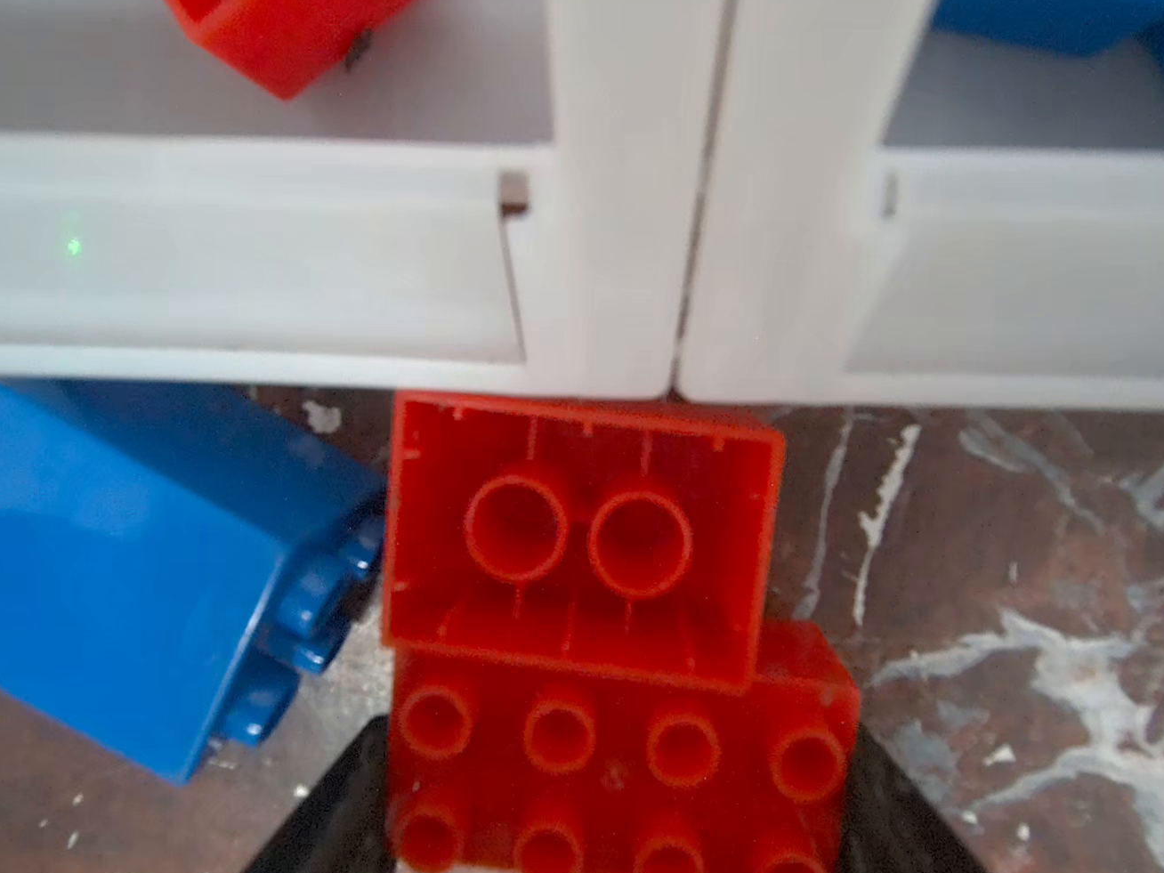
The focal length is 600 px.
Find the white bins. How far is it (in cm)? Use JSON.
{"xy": [234, 269], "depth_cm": 5.7}
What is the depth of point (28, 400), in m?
0.07
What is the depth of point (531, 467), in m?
0.08
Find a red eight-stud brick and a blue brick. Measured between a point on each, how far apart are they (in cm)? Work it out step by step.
Red eight-stud brick: pixel (621, 785), depth ≈ 8.3 cm
Blue brick: pixel (123, 565), depth ≈ 6.9 cm
Gap across the image ≈ 6.6 cm
Depth gap = 8.3 - 6.9 = 1.4 cm
Distance = √(gap across the image² + depth gap²) = √(6.6² + 1.4²) = 6.7 cm
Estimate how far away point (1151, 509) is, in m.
0.10
